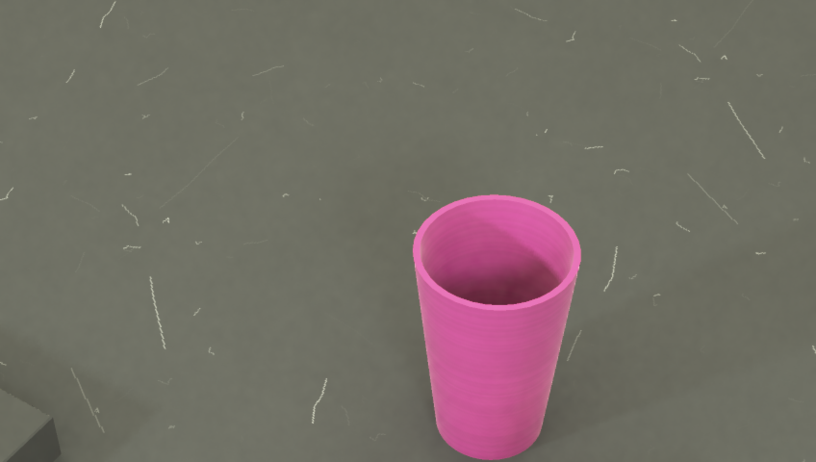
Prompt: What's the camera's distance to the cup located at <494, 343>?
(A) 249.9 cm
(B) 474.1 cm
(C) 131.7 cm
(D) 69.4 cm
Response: (D) 69.4 cm

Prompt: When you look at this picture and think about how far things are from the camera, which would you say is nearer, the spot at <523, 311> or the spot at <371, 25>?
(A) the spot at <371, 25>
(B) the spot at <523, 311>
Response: (B) the spot at <523, 311>

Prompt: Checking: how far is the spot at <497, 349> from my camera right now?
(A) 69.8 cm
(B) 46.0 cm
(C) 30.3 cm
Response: (A) 69.8 cm

